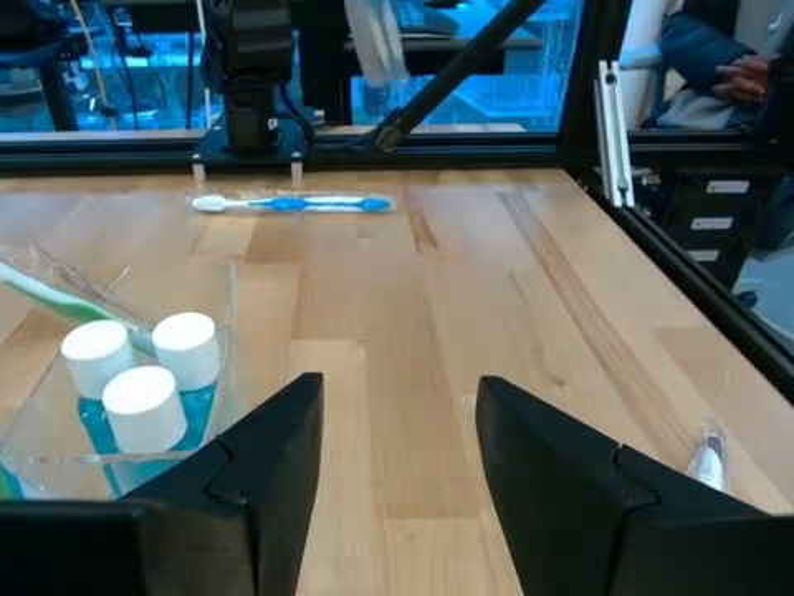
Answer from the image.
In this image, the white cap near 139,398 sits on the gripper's left.
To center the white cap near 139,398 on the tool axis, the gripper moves 7.6 cm left and 2.9 cm down.
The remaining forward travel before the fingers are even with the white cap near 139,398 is 5.0 cm.
